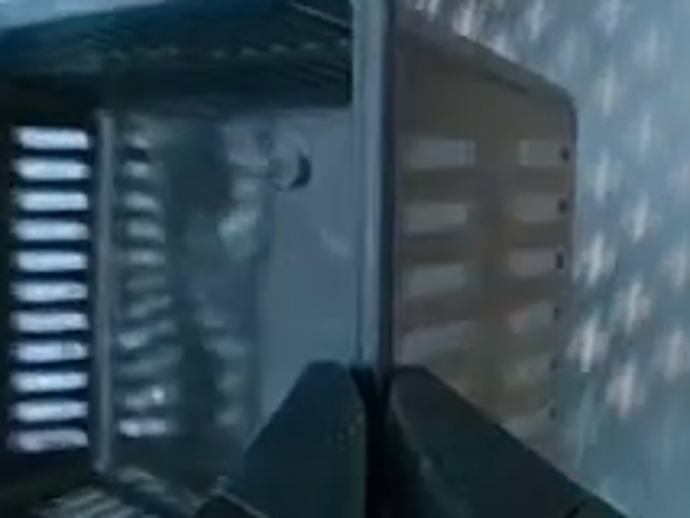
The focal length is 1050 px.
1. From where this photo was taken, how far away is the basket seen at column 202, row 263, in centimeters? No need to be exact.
19 cm
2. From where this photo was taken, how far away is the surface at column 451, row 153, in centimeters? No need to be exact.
13 cm
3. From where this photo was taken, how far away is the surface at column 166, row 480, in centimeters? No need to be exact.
20 cm
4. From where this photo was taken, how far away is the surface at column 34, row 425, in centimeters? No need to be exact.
20 cm
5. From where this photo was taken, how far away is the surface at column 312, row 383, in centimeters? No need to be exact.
10 cm
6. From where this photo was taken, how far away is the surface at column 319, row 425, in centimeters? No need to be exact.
9 cm
